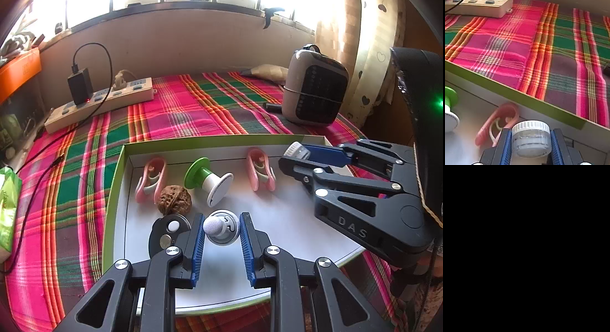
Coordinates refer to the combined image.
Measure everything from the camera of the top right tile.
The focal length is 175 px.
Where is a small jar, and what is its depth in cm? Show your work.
Location: (530, 139)
Edges: (512, 139), (550, 139)
Span in pixels = 550 - 512 = 38 px
Actual span: about 2.5 cm
Depth = focal length * actual span / span in pixels = 175 * 2.5 / 38 = 11.5 cm
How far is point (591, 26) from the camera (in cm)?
33.3
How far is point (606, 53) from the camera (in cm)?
26.9
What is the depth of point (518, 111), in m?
0.154
